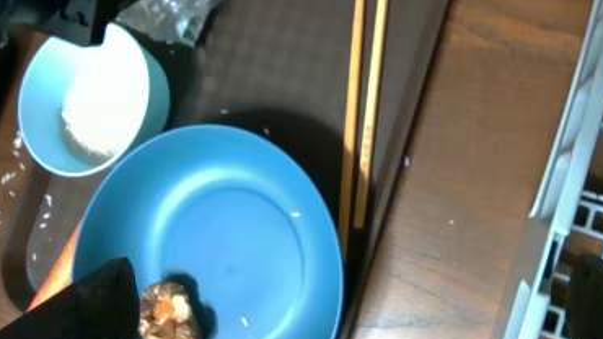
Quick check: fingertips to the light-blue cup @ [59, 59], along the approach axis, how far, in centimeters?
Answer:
About 32.8 centimeters.
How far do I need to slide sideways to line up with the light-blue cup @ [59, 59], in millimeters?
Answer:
Left by 242 millimeters.
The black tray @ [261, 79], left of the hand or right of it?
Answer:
Left.
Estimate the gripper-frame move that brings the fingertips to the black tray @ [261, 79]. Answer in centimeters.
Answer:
Left by 7.6 centimeters, down by 8.0 centimeters and forward by 31.0 centimeters.
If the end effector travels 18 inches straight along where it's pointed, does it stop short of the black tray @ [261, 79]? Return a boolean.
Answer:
False
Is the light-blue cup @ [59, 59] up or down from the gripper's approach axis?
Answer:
Down.
